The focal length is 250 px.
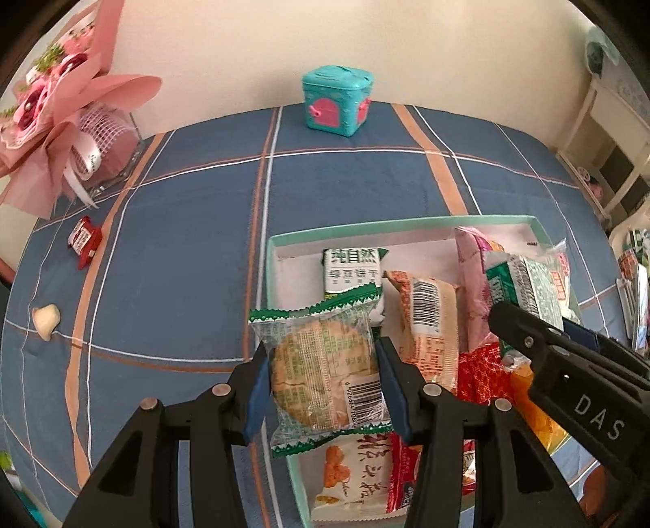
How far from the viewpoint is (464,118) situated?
34.6 cm

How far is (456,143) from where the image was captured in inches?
11.58

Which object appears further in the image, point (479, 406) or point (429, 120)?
point (429, 120)

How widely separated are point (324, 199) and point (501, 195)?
23.0 cm

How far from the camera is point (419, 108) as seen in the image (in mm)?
347

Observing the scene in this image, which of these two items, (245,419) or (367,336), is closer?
(245,419)

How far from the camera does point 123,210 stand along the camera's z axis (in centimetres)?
24.5

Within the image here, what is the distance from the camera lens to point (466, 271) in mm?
170

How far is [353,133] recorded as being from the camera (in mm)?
290

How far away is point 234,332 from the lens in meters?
0.182

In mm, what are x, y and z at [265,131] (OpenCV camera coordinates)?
(-82, -207, 300)

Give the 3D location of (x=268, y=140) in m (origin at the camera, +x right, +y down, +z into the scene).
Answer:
(-0.073, -0.183, 0.288)

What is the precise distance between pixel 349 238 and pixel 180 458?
0.227 meters

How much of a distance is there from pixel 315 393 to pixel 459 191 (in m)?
0.265

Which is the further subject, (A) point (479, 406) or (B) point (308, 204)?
(B) point (308, 204)

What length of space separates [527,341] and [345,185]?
0.714 ft

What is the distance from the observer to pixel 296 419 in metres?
0.096

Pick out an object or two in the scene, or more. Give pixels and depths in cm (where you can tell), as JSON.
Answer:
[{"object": "pink flower bouquet", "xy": [53, 118]}, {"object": "mint-green tray", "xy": [389, 227], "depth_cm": 19.5}, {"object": "small red packet", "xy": [85, 240]}, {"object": "teal toy box", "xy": [336, 100], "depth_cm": 24.6}, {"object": "round cracker packet", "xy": [320, 365], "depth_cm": 10.3}, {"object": "cream jelly cup", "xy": [46, 319]}]
